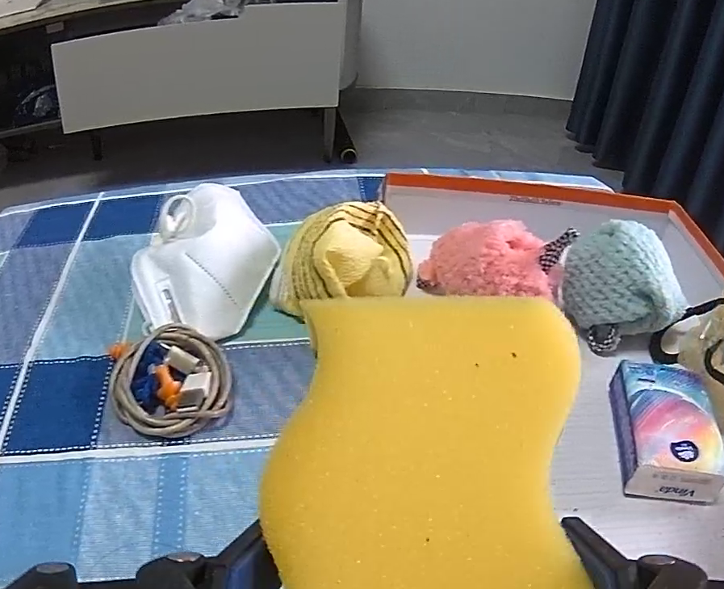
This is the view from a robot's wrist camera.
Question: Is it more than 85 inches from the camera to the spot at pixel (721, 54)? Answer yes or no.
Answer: No.

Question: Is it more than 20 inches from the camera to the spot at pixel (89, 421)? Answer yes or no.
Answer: No.

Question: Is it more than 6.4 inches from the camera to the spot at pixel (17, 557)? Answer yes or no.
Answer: Yes.

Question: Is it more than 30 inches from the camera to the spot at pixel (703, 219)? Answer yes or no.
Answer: Yes.

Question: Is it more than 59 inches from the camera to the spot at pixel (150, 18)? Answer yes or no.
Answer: No.

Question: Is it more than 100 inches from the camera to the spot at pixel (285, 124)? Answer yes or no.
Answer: No.

